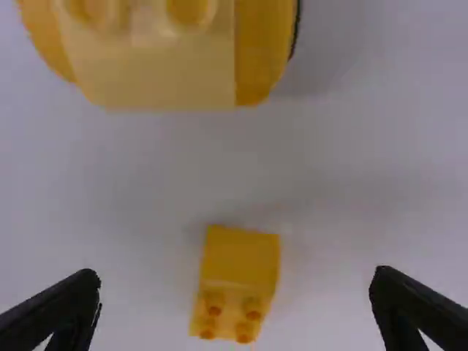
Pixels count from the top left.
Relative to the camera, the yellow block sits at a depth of 4.3 inches.
